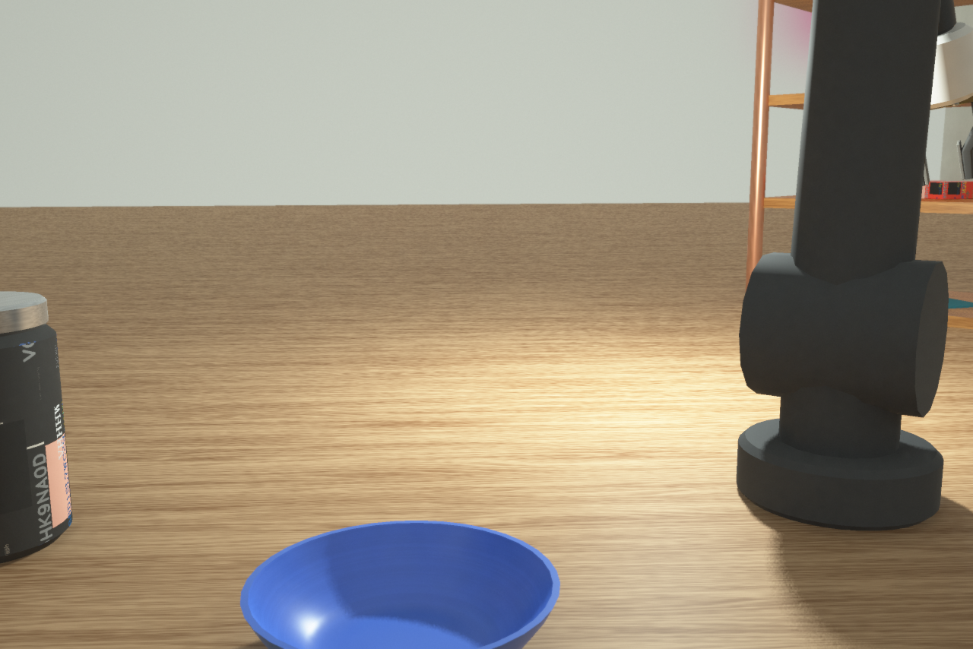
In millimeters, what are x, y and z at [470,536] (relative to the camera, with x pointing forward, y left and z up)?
(424, 7, -99)

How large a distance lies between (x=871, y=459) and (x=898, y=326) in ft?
0.272

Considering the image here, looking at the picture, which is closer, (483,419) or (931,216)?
(483,419)

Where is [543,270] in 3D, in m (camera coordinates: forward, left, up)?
(1.735, -0.110, 0.102)

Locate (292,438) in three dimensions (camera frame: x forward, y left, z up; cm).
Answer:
(67.7, 14.5, -8.5)

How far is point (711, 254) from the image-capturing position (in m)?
2.023

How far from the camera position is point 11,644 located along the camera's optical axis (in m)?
0.386

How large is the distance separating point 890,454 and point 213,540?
38.4cm

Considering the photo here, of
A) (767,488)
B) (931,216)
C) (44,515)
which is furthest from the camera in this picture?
(931,216)

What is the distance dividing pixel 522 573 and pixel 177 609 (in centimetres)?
16.0

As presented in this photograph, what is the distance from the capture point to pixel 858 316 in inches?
19.33

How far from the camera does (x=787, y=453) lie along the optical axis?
0.525 meters

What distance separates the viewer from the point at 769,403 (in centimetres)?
76.7

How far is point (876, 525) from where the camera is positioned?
0.496 metres

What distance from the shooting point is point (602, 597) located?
0.425 meters

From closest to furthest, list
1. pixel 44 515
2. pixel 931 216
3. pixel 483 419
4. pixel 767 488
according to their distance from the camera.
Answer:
pixel 44 515, pixel 767 488, pixel 483 419, pixel 931 216

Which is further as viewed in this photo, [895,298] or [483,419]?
[483,419]

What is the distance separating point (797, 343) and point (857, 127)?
4.84 inches

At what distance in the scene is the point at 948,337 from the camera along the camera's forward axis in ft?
3.454

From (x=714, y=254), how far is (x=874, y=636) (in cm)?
171.1

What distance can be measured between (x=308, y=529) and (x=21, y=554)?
14.6 centimetres

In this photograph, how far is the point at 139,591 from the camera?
434mm

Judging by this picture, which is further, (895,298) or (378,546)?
(895,298)
